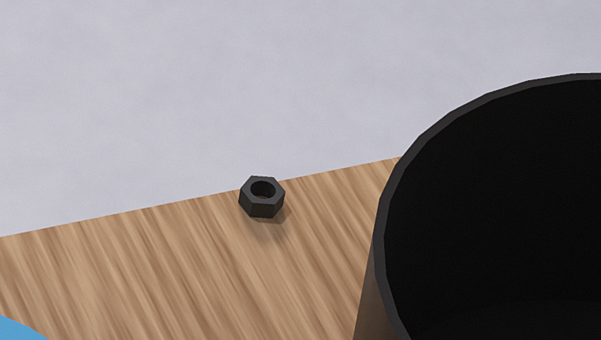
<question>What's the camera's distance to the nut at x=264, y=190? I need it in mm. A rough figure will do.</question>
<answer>753 millimetres</answer>
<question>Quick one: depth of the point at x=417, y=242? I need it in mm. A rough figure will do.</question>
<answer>675 millimetres</answer>
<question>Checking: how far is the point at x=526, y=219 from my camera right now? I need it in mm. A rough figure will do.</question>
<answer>705 millimetres</answer>
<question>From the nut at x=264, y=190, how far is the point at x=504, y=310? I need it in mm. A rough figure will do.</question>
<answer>89 millimetres</answer>
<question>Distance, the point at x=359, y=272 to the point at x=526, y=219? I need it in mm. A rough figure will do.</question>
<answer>61 millimetres</answer>
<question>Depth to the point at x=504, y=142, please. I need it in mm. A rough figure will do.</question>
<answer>676 millimetres</answer>
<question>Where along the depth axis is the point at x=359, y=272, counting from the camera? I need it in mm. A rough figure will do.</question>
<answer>736 millimetres</answer>
